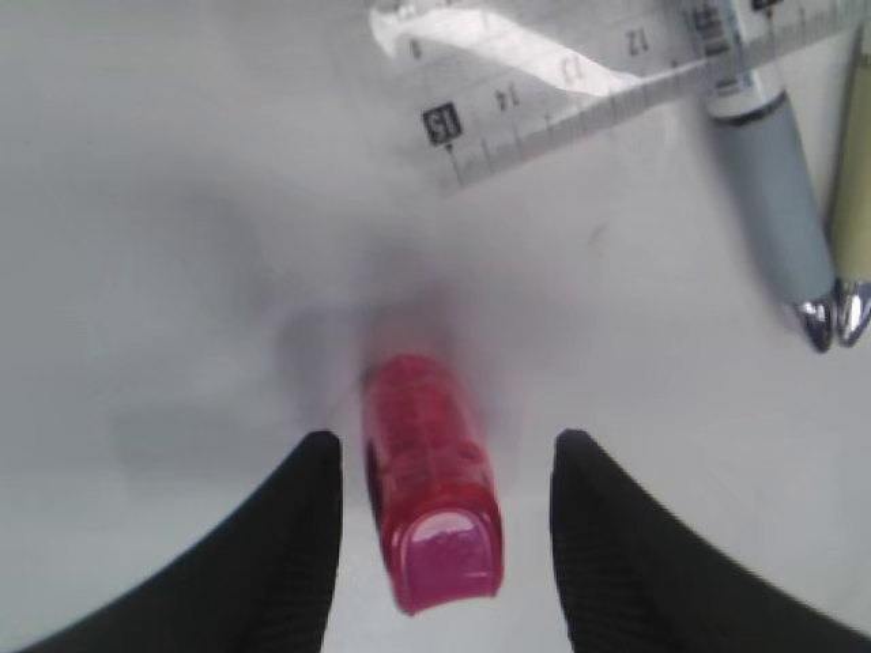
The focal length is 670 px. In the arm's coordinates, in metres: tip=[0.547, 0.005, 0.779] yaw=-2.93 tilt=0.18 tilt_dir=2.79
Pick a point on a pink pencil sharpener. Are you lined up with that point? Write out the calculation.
Pink pencil sharpener: pixel (428, 475)
Where the gripper would land: (448, 480)
Gap right in the image ≈ -0.007 m
Gap up in the image ≈ 0.016 m
Image right, in the arm's axes = (cos(yaw), sin(yaw)) = (cos(-2.93), sin(-2.93)) = (-0.978, -0.210)
Image up, in the arm's axes = (-sin(yaw), cos(yaw)) = (0.210, -0.978)
Move = gap right × image right + gap up × image up = -0.007 × (-0.978, -0.210) + 0.016 × (0.210, -0.978) = (0.010, -0.014) m
Target = tip + move = (0.547, 0.005) + (0.010, -0.014) = (0.557, -0.009) m
Length of the move = √(0.010² + (-0.014)²) = 0.017 m
Lined up (within 0.02 m)? 0.017 < 0.02, so yes
